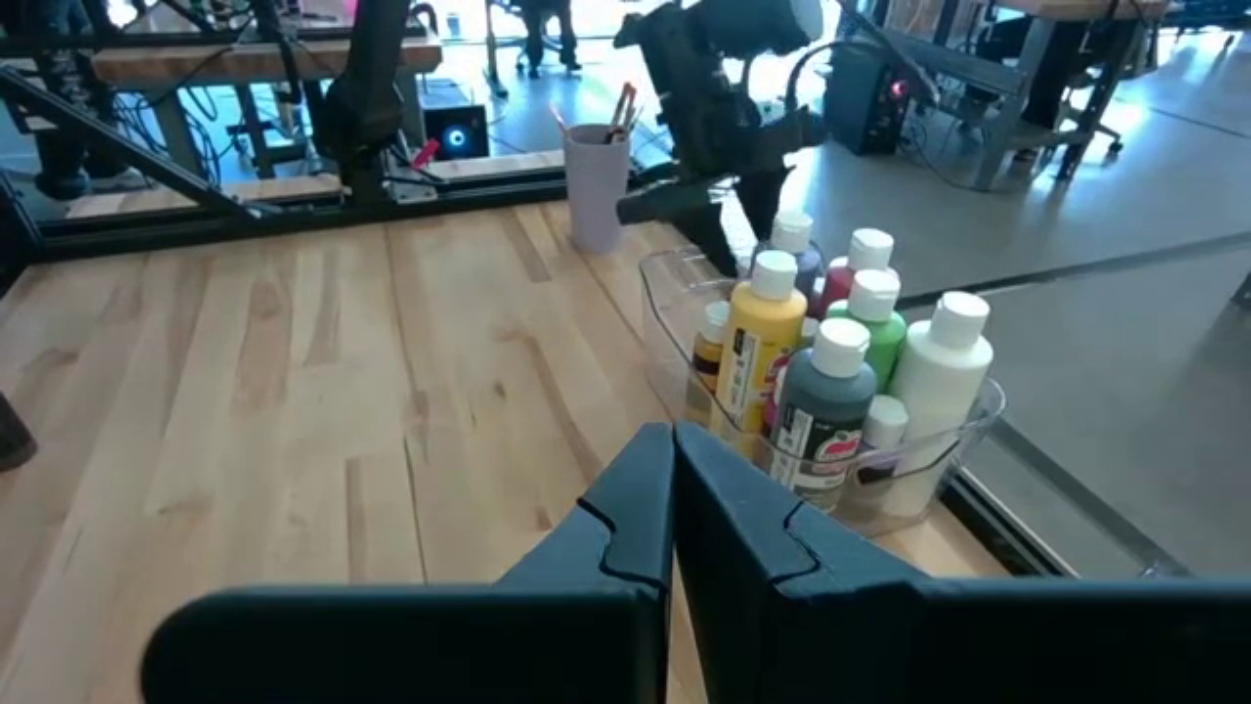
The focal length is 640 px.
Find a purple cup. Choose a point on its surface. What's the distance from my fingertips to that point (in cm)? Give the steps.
Where the fingertips would meet: at (683, 454), depth ≈ 10.9 cm
Purple cup: at (597, 163), depth ≈ 68.5 cm
Ahead = object depth - fingertip depth = 68.5 - 10.9 = 57.6 cm
Right of the fingertips ≈ -3.7 cm
Down from the fingertips ≈ -21.6 cm
Distance = sqrt(ahead^2 + right^2 + down^2) = sqrt(57.6^2 + (-3.7)^2 + (-21.6)^2) = 61.6 cm
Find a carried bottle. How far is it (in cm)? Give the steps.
Position in the image: (831, 380)
Edges: (780, 398), (862, 423)
Size in the image = sqrt((862 - 780)^2 + (423 - 398)^2) = 86 px
Actual size ≈ 4.6 cm
Distance from the camera = focal length * actual size / size in the image = 640 * 4.6 / 86 = 34.2 cm
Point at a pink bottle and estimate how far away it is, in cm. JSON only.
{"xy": [870, 247], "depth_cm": 41.9}
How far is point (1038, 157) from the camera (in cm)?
331.9
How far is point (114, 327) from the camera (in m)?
0.599
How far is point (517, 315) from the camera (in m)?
0.636
